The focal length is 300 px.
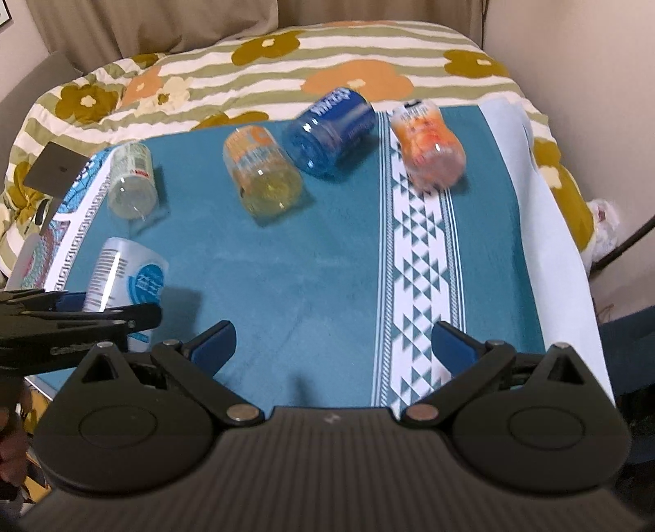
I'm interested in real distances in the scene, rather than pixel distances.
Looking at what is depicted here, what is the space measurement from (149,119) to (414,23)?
1.10 meters

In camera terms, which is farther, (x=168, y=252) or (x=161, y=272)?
(x=168, y=252)

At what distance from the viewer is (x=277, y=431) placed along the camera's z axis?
0.05 m

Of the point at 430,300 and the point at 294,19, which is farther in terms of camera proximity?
the point at 294,19

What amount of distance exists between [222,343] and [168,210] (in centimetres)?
27.1

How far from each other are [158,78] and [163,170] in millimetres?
975

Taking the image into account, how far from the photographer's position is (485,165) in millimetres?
301

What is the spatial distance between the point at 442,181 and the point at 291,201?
5.75 inches

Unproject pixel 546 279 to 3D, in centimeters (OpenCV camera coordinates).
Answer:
(15.7, 2.0, 18.2)

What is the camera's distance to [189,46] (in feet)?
3.91

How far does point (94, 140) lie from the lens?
830mm

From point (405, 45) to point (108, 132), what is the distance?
110.0 cm

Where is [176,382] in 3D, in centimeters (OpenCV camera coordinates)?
(-4.0, 3.4, 6.7)

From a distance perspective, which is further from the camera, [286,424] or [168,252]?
[168,252]

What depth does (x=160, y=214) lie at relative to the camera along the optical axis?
32.4cm

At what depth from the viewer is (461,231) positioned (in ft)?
0.86

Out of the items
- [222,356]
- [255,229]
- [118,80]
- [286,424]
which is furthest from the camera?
[118,80]

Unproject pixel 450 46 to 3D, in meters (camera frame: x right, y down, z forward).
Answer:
(0.419, -0.717, 0.834)

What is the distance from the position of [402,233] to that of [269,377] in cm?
16.8

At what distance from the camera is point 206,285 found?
0.27 meters

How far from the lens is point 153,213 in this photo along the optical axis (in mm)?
326

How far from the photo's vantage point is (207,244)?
11.46 inches

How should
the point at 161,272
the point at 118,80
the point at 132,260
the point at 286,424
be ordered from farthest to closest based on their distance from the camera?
the point at 118,80 > the point at 161,272 > the point at 132,260 > the point at 286,424
